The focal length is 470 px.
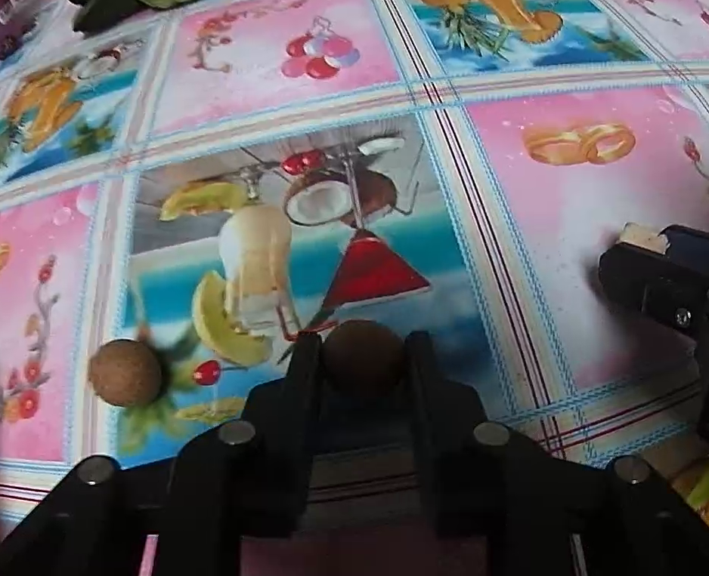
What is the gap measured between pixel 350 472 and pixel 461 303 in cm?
6.2

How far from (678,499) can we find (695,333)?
0.159ft

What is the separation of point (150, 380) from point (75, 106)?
19.5 cm

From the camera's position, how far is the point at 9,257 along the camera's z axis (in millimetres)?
175

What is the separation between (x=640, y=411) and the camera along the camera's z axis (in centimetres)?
11.9

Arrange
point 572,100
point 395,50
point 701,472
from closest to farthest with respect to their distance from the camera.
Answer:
point 701,472
point 572,100
point 395,50

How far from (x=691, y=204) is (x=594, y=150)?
1.90 inches

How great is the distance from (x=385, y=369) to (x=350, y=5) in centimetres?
22.4

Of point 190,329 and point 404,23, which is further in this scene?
point 404,23

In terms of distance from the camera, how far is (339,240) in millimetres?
161

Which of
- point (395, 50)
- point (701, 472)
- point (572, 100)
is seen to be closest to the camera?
point (701, 472)

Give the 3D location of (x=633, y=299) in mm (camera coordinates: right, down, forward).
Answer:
(82, 6, 120)

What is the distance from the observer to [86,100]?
227mm

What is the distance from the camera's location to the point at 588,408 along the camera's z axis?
0.123 meters

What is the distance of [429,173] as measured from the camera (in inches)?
6.70

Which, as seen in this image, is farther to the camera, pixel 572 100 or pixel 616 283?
pixel 572 100

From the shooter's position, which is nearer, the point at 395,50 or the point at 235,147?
the point at 235,147

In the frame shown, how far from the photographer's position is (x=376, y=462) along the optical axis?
124mm

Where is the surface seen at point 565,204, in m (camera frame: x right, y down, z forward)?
(0.078, -0.029, 0.157)

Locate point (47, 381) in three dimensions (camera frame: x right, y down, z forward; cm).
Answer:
(-11.4, 3.9, 14.5)

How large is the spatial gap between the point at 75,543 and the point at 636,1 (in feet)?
1.220

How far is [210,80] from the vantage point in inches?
8.53

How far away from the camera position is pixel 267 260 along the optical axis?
0.524 feet
